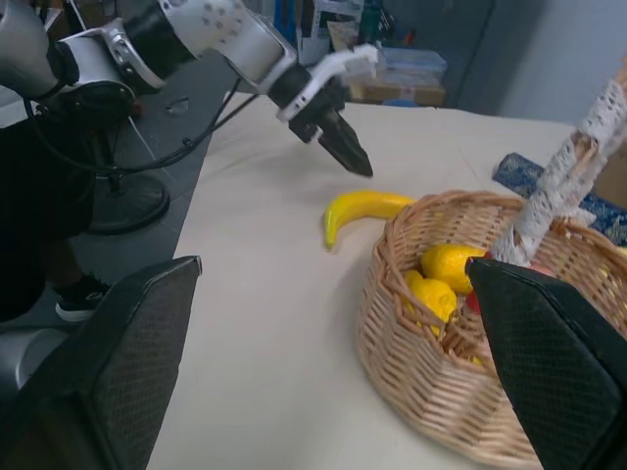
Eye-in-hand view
[request] Given the spot at (336,308) and the spot at (415,450), return the one closer to the camera.
A) the spot at (336,308)
B) the spot at (415,450)
[reply] B)
[request] Given the spot at (297,339) and the spot at (516,375), return the one closer to the camera.
A) the spot at (516,375)
B) the spot at (297,339)
[reply] A)
[request] Given the spot at (543,190) and the spot at (427,436), return the one closer to the camera.
A) the spot at (427,436)
B) the spot at (543,190)
[reply] B)
[request] What's the distance to the spot at (173,267) from the camera position?
A) 2.4 cm
B) 8.4 cm
C) 1.3 cm
D) 4.5 cm
[reply] B)
